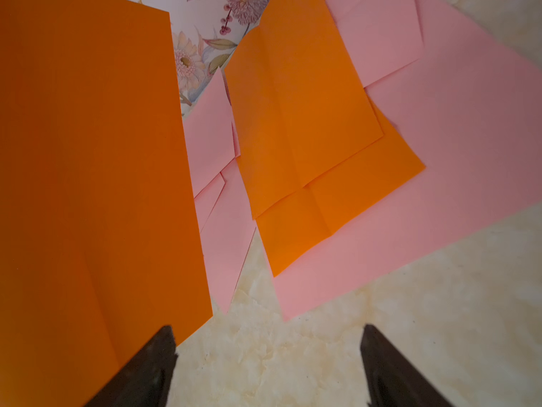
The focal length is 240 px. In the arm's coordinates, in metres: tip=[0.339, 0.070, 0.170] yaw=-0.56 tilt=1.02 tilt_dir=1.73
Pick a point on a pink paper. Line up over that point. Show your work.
Pink paper: pixel (507, 141)
Going straight down, the gripper lands at: (409, 305)
Offset right in the image ≈ 0.077 m
Offset up in the image ≈ 0.109 m
Image right, in the arm's axes = (cos(yaw), sin(yaw)) = (cos(-0.56), sin(-0.56)) = (0.847, -0.531)
Image up, in the arm's axes = (-sin(yaw), cos(yaw)) = (0.531, 0.847)
Move = offset right · image right + offset up · image up = 0.077 · (0.847, -0.531) + 0.109 · (0.531, 0.847) = (0.123, 0.051) m
Goal = tip + move = (0.339, 0.070) + (0.123, 0.051) = (0.462, 0.121) m
Distance to move = √(0.123² + 0.051²) = 0.133 m
Already lined up (within 0.02 m)? 0.133 ≥ 0.02, so no
